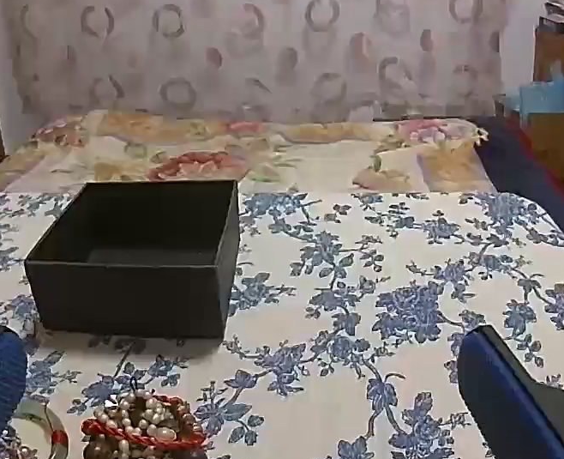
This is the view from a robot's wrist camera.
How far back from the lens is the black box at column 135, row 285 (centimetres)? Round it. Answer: 31cm
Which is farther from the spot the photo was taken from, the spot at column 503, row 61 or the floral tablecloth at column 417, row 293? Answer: the spot at column 503, row 61
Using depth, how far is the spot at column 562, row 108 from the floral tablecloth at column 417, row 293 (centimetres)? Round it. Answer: 175cm
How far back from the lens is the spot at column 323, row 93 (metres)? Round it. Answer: 2.22m
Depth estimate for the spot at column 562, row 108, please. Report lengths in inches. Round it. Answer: 69in
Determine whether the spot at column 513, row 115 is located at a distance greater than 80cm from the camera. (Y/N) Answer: Y
